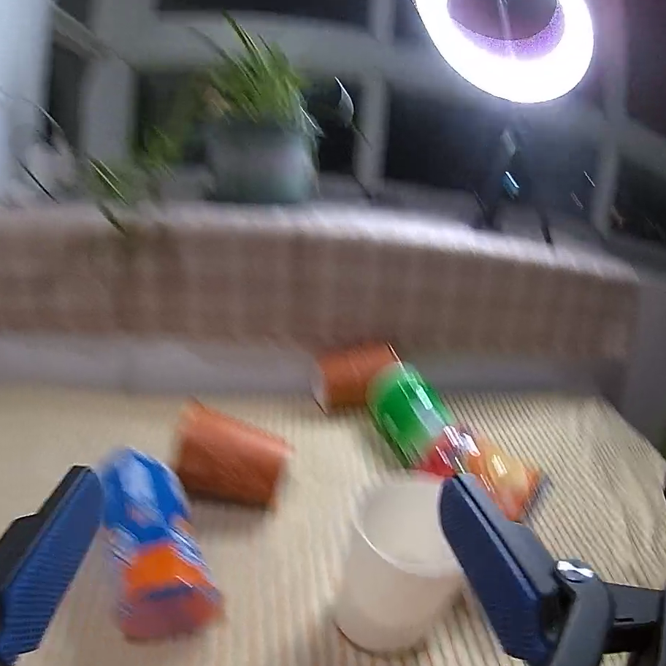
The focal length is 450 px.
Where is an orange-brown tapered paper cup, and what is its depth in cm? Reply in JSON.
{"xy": [226, 458], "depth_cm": 32.4}
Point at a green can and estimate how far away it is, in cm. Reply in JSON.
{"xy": [409, 412], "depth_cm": 39.6}
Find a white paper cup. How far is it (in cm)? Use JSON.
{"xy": [401, 577], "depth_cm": 18.9}
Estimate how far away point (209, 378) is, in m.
0.513
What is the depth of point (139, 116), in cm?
105.6
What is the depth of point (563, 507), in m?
0.342
